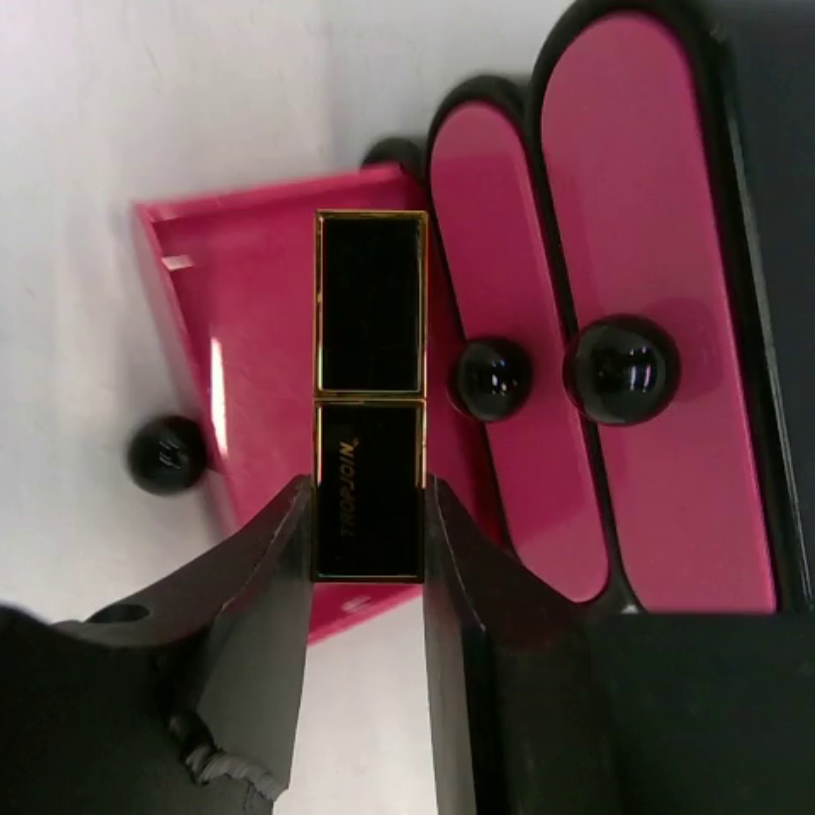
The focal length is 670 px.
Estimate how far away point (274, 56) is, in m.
0.282
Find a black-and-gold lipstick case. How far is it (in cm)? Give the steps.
Position in the image: (369, 250)
Endpoints: (368, 581), (371, 211)
Size in the image = sqrt((371 - 368)^2 + (581 - 211)^2) = 370 px
Actual size: about 7.3 cm
Distance = focal length * actual size / size in the image = 670 * 7.3 / 370 = 13.2 cm
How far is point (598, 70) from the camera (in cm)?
17.1
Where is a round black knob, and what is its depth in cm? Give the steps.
Position in the image: (622, 364)
Endpoints: (564, 370), (678, 370)
Size in the image = 678 - 564 = 114 px
Actual size: about 2.8 cm
Distance = focal length * actual size / size in the image = 670 * 2.8 / 114 = 16.5 cm
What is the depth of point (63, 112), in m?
0.242
